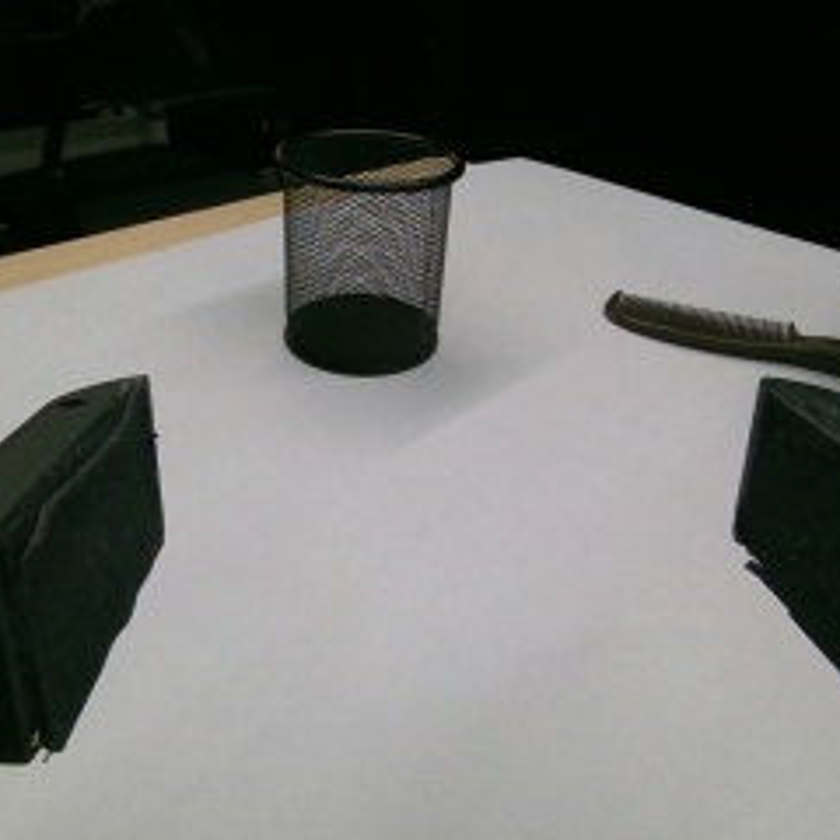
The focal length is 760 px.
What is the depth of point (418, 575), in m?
0.273
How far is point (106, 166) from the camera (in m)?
1.291
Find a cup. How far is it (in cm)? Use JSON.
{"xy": [379, 274], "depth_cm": 35.5}
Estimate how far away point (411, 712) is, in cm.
22.8
